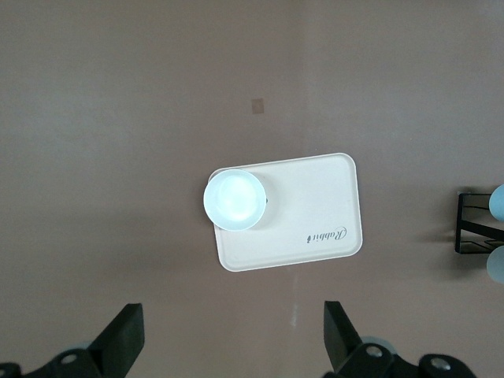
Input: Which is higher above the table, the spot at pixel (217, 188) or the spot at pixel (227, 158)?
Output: The spot at pixel (217, 188).
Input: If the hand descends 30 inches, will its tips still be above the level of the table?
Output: Nope.
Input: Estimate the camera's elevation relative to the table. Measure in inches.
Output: 24.9 inches.
